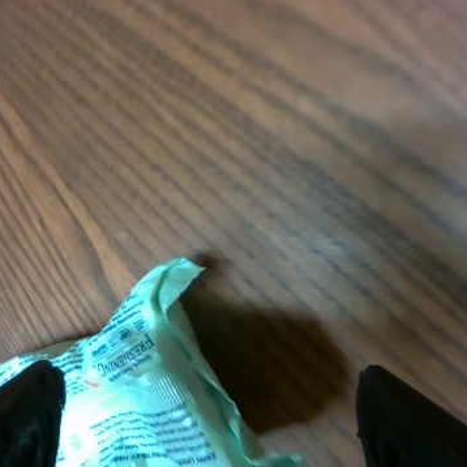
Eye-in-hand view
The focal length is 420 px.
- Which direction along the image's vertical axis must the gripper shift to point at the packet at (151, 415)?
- down
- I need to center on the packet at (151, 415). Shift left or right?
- left
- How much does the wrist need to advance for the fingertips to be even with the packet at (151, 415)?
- 0.014 metres
